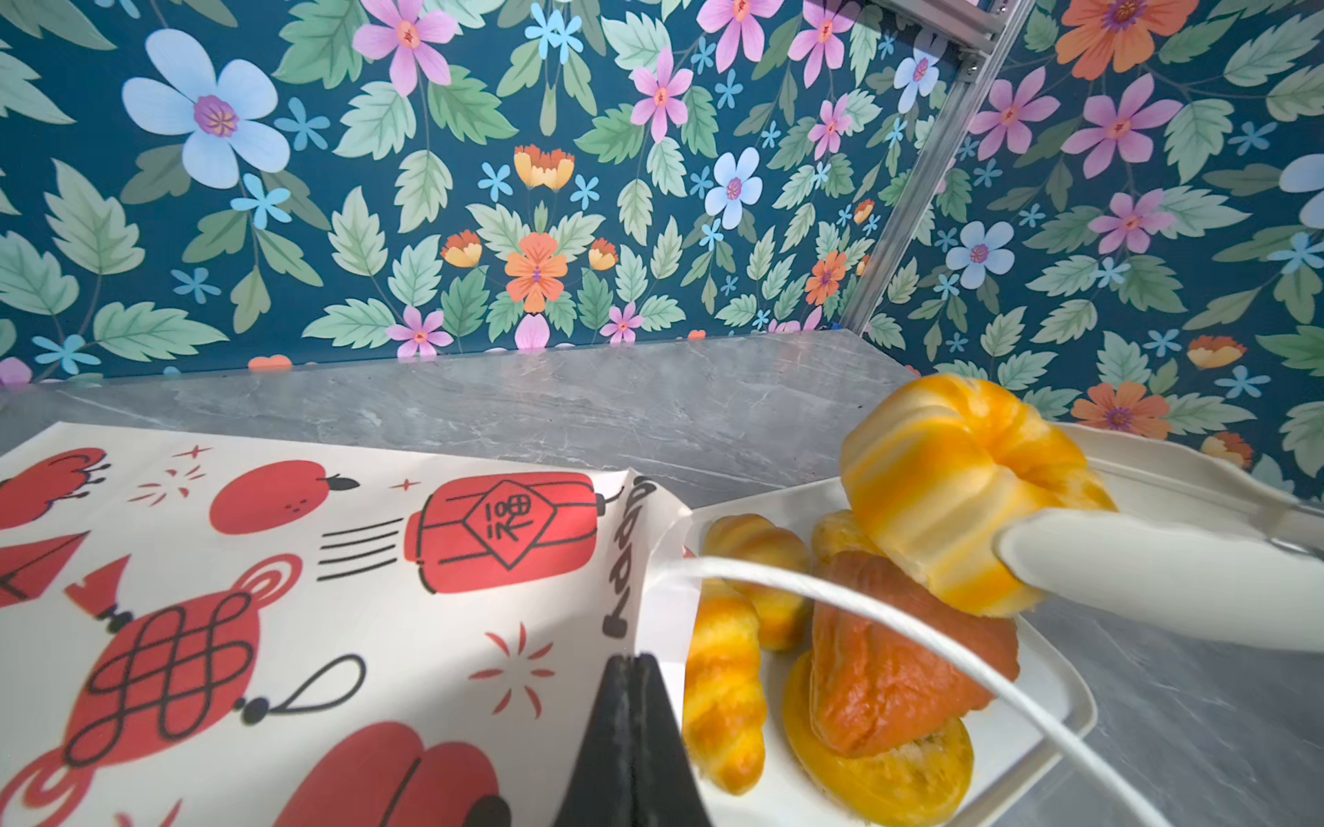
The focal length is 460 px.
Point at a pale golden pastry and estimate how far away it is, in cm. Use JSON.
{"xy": [954, 460], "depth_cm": 16.2}
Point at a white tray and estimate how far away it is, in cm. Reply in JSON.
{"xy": [1014, 753], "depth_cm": 27.9}
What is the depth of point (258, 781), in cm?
10.8
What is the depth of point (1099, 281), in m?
0.57
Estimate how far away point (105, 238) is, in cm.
33.6
